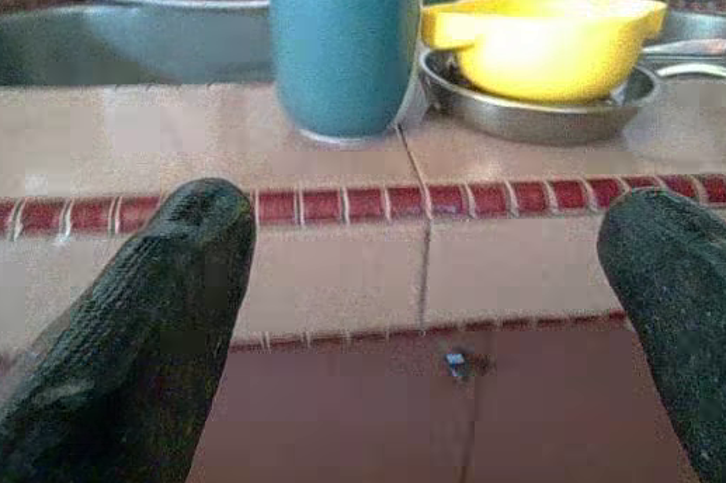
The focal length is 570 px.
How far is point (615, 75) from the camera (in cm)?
29.5
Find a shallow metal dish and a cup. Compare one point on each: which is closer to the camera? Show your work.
Shallow metal dish: at (517, 121), depth ~ 30.1 cm
Cup: at (343, 13), depth ~ 26.4 cm
Comparison: 26.4 < 30.1
Closer: cup
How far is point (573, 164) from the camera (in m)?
0.30
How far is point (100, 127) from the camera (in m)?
0.32
